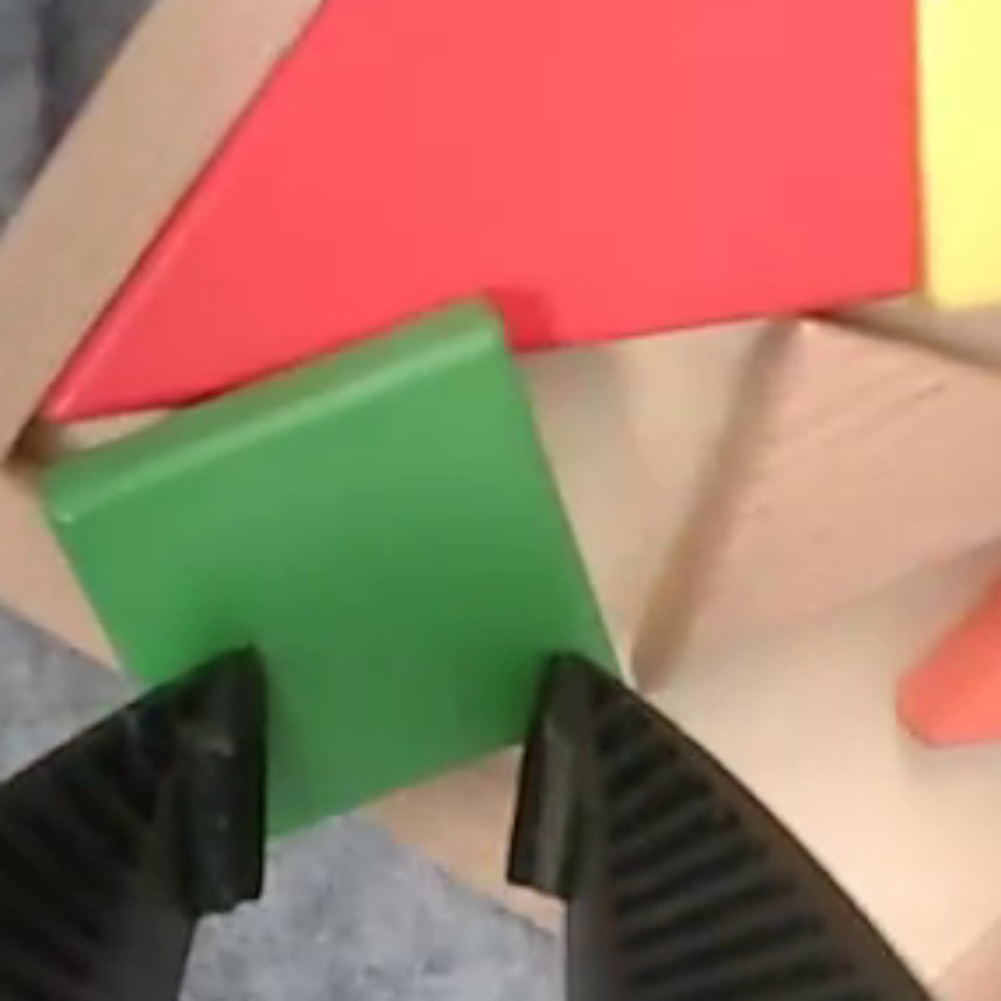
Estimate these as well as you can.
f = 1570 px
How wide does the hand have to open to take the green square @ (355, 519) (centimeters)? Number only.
3.6
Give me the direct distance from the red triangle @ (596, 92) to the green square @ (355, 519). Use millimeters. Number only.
37
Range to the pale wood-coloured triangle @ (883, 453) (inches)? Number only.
5.2
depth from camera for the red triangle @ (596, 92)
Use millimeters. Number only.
118
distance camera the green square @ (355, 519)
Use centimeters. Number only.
12.0
